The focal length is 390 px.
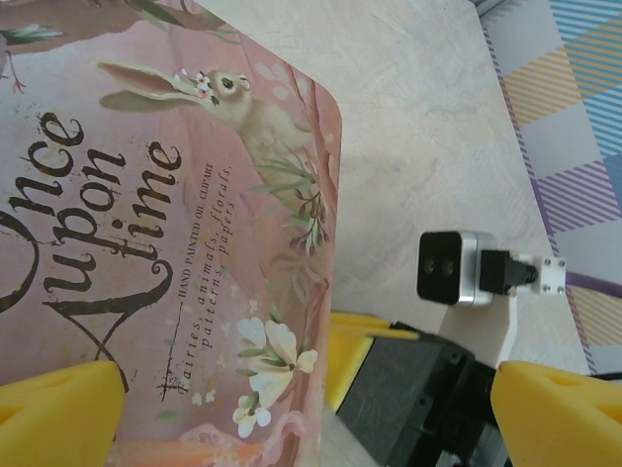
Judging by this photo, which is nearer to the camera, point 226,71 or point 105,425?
point 105,425

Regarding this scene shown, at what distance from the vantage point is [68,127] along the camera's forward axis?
104 millimetres

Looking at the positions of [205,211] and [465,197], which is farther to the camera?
[465,197]

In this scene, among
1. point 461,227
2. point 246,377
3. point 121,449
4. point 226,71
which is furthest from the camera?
point 461,227

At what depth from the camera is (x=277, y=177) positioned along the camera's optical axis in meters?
0.146

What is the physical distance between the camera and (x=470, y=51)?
530 millimetres

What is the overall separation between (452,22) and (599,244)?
38.0cm

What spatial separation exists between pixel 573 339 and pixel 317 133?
1.738 feet

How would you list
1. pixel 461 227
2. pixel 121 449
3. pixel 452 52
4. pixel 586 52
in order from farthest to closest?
pixel 586 52
pixel 452 52
pixel 461 227
pixel 121 449

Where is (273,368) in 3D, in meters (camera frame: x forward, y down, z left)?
(0.126, 0.044, 0.012)

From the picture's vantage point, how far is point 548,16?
1.901 ft

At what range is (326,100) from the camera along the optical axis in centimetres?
17.4

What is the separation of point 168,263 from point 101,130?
0.043 m

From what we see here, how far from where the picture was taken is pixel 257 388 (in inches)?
4.78

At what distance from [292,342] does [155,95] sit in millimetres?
93

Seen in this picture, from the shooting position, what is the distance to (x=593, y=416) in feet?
0.214

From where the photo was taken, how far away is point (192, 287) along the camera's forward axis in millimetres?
115

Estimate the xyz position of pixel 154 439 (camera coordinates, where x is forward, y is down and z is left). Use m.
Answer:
(0.099, 0.054, 0.041)

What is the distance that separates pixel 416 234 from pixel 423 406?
0.641 feet

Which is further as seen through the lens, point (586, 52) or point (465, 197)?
point (586, 52)

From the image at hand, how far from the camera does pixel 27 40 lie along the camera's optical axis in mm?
103

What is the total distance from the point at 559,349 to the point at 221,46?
1.733 feet

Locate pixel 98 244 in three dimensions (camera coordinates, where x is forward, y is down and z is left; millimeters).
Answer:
(102, 3, 57)
